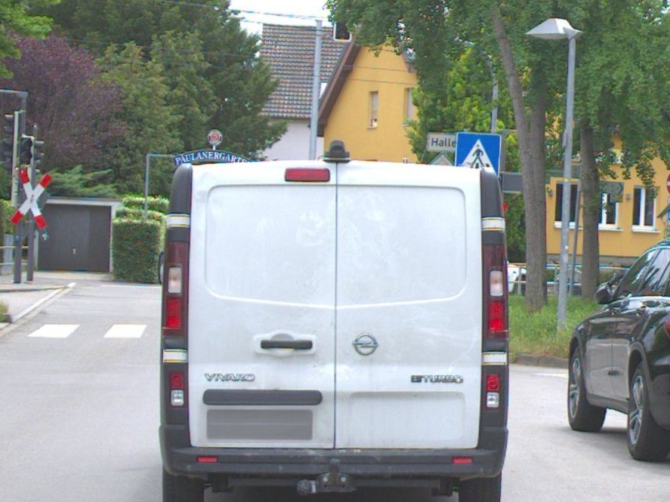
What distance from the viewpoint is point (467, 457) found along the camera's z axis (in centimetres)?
1302

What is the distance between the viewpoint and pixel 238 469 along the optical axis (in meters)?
12.8

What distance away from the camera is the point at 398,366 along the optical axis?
1304 cm

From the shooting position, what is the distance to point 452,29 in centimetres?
3473

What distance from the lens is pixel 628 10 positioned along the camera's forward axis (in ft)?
116

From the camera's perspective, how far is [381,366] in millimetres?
13047

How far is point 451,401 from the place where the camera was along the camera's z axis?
1308 cm
